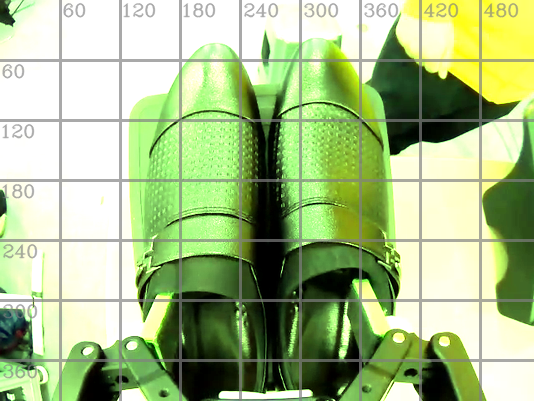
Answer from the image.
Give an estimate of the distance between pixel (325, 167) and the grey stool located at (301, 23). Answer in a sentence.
That's roughly 41.5 in.
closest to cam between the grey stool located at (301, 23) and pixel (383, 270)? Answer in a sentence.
I'd say pixel (383, 270).
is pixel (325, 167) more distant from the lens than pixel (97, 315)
no
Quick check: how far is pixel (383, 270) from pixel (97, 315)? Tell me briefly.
About 54.7 in.
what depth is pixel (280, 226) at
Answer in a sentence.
Its depth is about 5.5 in.
